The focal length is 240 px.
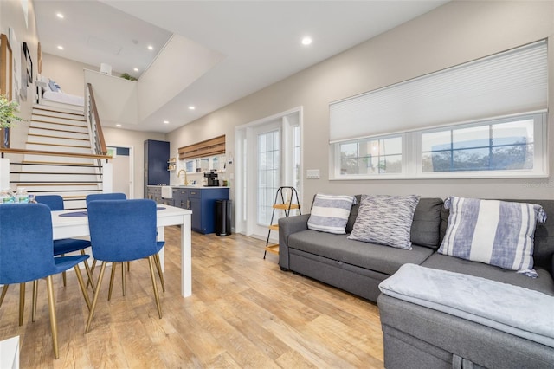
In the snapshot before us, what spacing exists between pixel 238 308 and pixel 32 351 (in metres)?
1.30

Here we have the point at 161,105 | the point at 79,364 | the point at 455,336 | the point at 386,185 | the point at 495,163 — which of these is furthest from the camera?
the point at 161,105

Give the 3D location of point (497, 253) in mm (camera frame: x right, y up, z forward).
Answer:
(1539, -481, 1674)

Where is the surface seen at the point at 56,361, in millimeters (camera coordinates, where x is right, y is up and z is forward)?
(-1284, -1032, 1396)

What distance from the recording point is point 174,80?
14.6ft

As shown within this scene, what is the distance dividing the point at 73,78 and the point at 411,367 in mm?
9464

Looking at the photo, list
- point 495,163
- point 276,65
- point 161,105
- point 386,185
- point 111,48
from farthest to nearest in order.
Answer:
point 111,48
point 161,105
point 276,65
point 386,185
point 495,163

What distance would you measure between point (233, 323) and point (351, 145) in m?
2.40

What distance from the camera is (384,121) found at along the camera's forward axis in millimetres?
2703

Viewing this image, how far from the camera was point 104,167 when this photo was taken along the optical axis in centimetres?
337

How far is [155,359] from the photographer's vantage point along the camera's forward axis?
142 cm

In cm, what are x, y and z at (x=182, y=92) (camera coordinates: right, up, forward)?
(-170, 165, 429)

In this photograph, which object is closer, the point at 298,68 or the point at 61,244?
the point at 61,244

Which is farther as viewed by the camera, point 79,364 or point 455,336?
point 79,364

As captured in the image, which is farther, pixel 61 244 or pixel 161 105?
pixel 161 105

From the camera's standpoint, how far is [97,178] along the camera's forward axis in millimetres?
4402

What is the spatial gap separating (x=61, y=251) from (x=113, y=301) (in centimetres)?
62

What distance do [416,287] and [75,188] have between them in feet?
16.7

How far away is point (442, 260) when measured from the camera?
1.83 metres

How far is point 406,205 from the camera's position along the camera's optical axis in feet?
7.43

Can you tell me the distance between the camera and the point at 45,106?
18.4 ft

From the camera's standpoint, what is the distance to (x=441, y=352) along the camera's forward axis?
3.54ft

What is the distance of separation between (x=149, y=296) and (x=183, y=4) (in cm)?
275
